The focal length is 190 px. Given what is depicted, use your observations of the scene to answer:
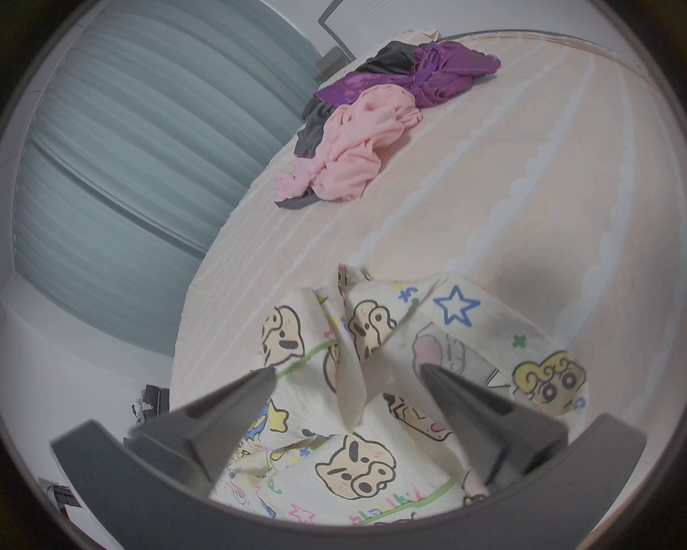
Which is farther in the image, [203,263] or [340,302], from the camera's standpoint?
[203,263]

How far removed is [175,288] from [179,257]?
0.318 m

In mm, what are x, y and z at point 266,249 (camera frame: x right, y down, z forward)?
(-148, -51, 342)

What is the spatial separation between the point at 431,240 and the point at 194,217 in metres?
1.589

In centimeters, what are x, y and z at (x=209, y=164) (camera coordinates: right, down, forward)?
(-91.3, -76.2, 98.0)

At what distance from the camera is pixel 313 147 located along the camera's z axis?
266 mm

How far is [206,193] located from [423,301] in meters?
1.533

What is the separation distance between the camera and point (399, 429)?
77mm

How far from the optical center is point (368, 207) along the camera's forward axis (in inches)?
7.86

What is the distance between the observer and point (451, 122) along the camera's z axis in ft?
0.560

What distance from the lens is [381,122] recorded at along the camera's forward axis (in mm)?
175

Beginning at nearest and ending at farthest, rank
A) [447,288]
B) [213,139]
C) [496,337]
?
[496,337], [447,288], [213,139]

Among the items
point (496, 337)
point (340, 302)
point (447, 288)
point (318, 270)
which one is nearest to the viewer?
point (496, 337)

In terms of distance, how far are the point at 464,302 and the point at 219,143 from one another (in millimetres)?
1522

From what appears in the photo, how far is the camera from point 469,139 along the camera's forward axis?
14.6 cm

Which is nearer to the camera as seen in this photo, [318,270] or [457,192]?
[457,192]

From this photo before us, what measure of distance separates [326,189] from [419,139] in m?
0.138

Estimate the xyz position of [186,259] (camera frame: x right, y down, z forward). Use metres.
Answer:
(-1.290, -0.131, 1.246)

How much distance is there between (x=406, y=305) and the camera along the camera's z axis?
0.108 meters

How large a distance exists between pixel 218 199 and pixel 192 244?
0.419m

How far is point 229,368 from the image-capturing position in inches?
10.27

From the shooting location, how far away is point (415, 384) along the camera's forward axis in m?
0.102
